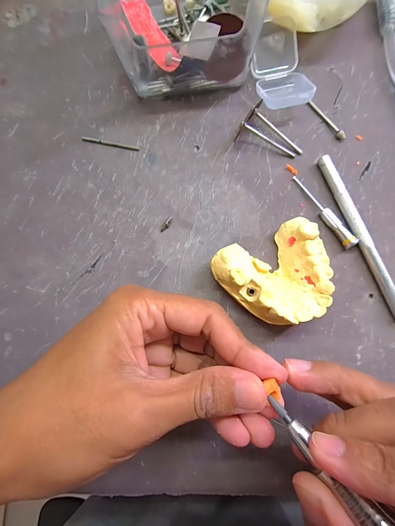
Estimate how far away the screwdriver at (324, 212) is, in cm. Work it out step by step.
Edge pixels: (292, 177), (354, 246)
Real span across the line of sight ≈ 6.3 cm
Span in the image = √((354 − 292)² + (246 − 177)²) = 93 px
Focal length ≈ 250 px
Depth = focal length × real span ÷ span in the image = 250 × 6.3 ÷ 93 = 16.9 cm
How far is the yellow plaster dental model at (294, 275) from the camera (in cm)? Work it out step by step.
Edge pixels: (213, 276), (319, 232)
Real span across the line of sight ≈ 7.2 cm
Span in the image = √((319 − 213)² + (276 − 232)²) = 115 px
Depth = focal length × real span ÷ span in the image = 250 × 7.2 ÷ 115 = 15.7 cm
